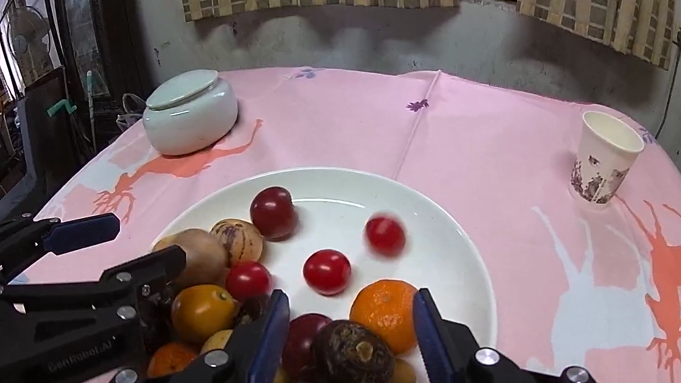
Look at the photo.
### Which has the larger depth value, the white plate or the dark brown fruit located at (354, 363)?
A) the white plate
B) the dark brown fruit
A

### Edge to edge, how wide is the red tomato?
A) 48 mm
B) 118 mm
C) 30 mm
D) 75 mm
C

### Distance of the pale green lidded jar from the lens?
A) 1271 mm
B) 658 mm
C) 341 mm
C

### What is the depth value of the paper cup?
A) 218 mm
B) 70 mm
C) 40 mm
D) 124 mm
A

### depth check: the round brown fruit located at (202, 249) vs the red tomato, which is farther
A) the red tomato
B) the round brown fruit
A

